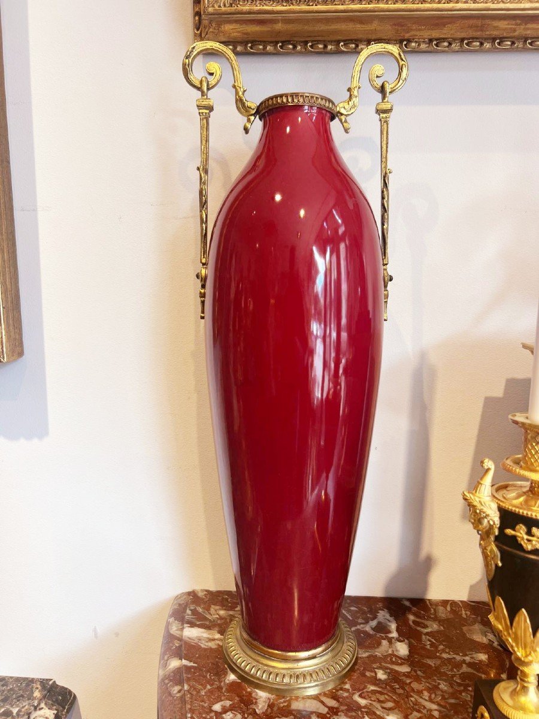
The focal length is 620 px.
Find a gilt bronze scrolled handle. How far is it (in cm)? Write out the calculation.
Position in the image: (384, 133)
Endpoints: (374, 44), (387, 319)
Size in pixels = √((387 - 374)² + (319 - 44)²) = 275 px
Actual size ≈ 29.7 cm
Depth = focal length × actual size / size in pixels = 620 × 29.7 / 275 = 67.0 cm
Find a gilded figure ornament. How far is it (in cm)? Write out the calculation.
Position in the image: (485, 517)
Endpoints: (481, 461), (491, 579)
Size in pixels = √((491 - 481)² + (579 - 461)²) = 118 px
Actual size ≈ 11.0 cm
Depth = focal length × actual size / size in pixels = 620 × 11.0 / 118 = 57.8 cm
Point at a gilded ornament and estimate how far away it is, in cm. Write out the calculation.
Position in the image: (205, 130)
Endpoints: (201, 319), (216, 42)
Size in pixels = √((216 - 201)² + (319 - 42)²) = 277 px
Actual size ≈ 30.2 cm
Depth = focal length × actual size / size in pixels = 620 × 30.2 / 277 = 67.6 cm
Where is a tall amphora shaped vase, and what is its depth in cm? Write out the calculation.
Position in the image: (294, 374)
Endpoints: (288, 691), (299, 92)
Size in pixels = √((299 - 288)² + (691 - 92)²) = 599 px
Actual size ≈ 59.5 cm
Depth = focal length × actual size / size in pixels = 620 × 59.5 / 599 = 61.6 cm
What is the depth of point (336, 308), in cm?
58.8
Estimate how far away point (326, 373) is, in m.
0.59
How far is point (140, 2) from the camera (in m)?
0.76
